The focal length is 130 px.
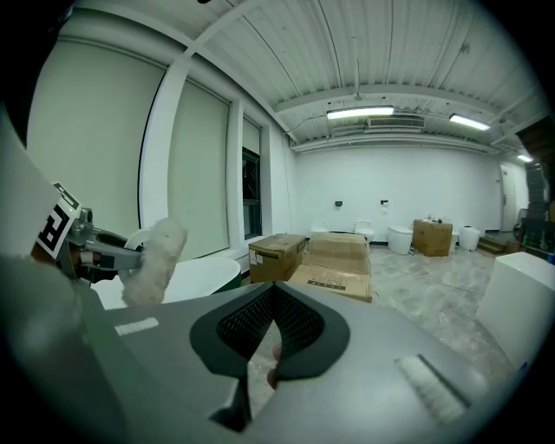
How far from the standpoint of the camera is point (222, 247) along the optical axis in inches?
60.69

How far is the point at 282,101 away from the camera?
180.6 centimetres

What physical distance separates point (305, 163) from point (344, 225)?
1.817 meters

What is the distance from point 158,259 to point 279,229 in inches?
91.79

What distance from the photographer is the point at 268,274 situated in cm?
132.0

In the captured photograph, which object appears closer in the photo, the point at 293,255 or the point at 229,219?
the point at 293,255

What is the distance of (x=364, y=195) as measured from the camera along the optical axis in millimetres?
2613

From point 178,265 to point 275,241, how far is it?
1.047m

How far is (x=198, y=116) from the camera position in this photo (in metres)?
1.111

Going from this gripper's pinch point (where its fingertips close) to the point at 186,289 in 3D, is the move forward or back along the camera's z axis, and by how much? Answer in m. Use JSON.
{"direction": "forward", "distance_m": 0.710}

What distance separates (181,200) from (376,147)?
3733 mm

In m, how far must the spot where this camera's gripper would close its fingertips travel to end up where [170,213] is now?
1.302

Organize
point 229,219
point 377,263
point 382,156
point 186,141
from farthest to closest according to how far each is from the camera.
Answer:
point 382,156, point 377,263, point 229,219, point 186,141

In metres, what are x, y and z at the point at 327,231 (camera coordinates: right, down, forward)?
(1.100, 0.247, 2.684)

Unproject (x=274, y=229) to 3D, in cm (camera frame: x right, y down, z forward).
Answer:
(-2.2, 17.3, 229.4)

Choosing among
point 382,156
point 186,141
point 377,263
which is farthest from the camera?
point 382,156

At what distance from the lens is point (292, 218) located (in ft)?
9.765

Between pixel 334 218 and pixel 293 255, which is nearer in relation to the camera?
pixel 293 255

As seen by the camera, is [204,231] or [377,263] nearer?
[204,231]

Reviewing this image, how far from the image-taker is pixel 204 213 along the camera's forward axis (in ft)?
4.338

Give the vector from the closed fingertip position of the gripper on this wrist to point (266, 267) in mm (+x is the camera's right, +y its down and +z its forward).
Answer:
(-87, 446, 1207)

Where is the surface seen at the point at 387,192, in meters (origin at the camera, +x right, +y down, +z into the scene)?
(2.470, -0.589, 2.369)

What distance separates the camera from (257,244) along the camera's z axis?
1430 mm

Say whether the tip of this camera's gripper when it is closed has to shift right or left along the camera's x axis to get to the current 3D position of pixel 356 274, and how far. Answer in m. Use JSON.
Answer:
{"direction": "right", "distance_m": 0.594}

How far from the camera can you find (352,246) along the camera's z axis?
1.000m

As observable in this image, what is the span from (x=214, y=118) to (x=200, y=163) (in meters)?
0.654

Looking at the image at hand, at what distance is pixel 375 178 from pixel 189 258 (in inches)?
142.45
